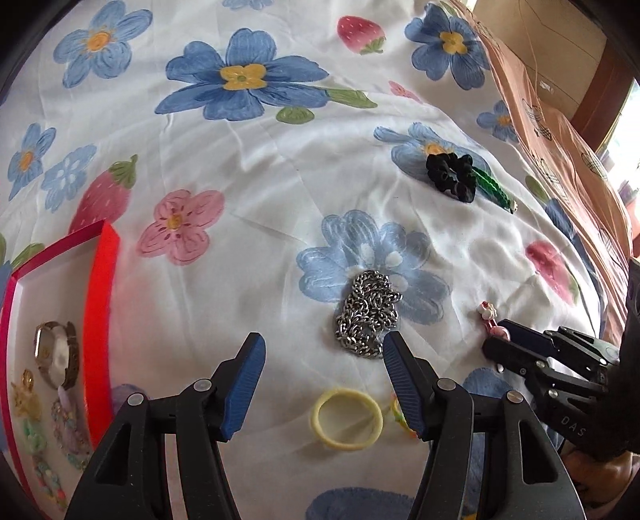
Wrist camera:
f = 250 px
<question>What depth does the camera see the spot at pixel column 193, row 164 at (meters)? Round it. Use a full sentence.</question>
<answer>The estimated depth of the spot at pixel column 193, row 164 from the camera is 0.20 m.</answer>
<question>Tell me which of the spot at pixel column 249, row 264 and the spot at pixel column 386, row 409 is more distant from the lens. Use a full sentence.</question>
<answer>Between the spot at pixel column 249, row 264 and the spot at pixel column 386, row 409, the greater distance from the camera belongs to the spot at pixel column 249, row 264.</answer>
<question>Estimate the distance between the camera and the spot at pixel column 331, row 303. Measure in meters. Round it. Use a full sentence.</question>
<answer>The spot at pixel column 331, row 303 lies at roughly 0.16 m from the camera.</answer>
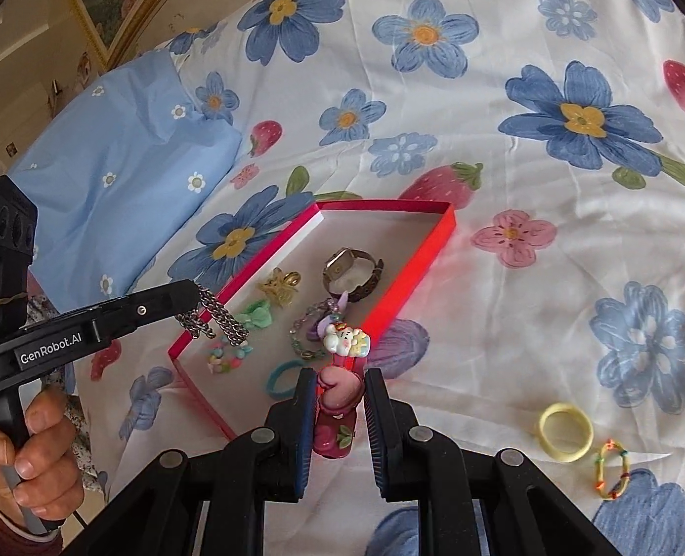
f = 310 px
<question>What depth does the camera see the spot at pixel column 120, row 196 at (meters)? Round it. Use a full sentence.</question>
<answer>The estimated depth of the spot at pixel column 120, row 196 from the camera is 0.60 m.</answer>
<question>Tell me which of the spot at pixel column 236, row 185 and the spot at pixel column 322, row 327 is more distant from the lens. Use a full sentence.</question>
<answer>Between the spot at pixel column 236, row 185 and the spot at pixel column 322, row 327, the greater distance from the camera belongs to the spot at pixel column 236, row 185.</answer>
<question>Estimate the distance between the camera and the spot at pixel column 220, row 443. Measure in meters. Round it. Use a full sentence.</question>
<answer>The spot at pixel column 220, row 443 lies at roughly 0.20 m from the camera.</answer>
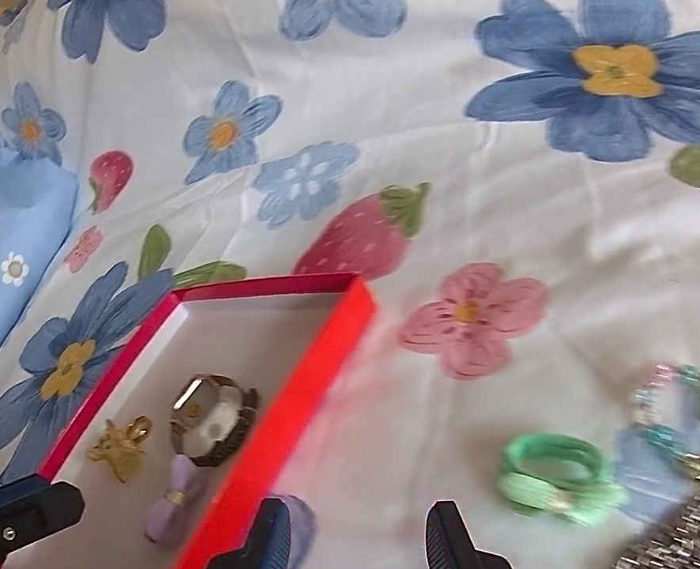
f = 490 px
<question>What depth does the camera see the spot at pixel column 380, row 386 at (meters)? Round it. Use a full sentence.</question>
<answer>The estimated depth of the spot at pixel column 380, row 386 from the camera is 0.25 m.</answer>
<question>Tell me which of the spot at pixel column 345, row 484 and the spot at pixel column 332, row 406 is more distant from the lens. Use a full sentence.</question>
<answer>Between the spot at pixel column 345, row 484 and the spot at pixel column 332, row 406, the greater distance from the camera belongs to the spot at pixel column 332, row 406.</answer>
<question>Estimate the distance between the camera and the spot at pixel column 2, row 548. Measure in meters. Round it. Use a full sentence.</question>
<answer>The spot at pixel column 2, row 548 lies at roughly 0.13 m from the camera.</answer>
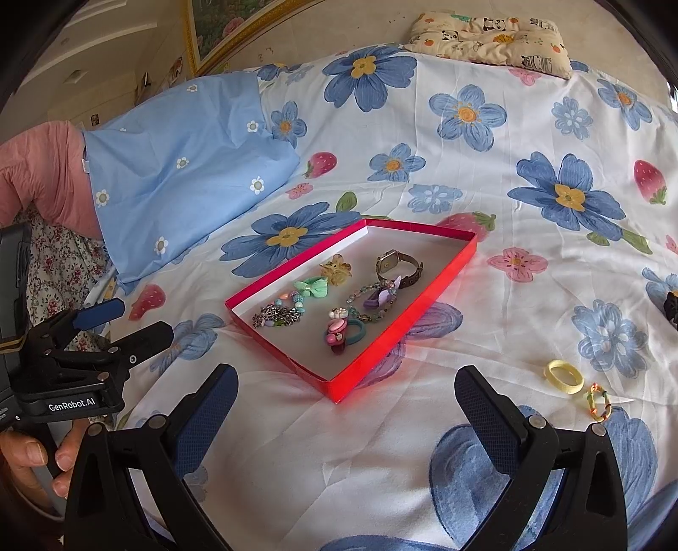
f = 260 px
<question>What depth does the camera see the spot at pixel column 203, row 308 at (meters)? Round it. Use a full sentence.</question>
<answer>The estimated depth of the spot at pixel column 203, row 308 from the camera is 0.33 m.</answer>
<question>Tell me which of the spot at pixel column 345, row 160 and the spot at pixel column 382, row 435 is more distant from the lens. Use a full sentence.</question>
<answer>Between the spot at pixel column 345, row 160 and the spot at pixel column 382, row 435, the greater distance from the camera belongs to the spot at pixel column 345, row 160.</answer>
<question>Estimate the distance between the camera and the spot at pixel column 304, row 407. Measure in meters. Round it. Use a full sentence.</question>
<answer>The spot at pixel column 304, row 407 lies at roughly 0.18 m from the camera.</answer>
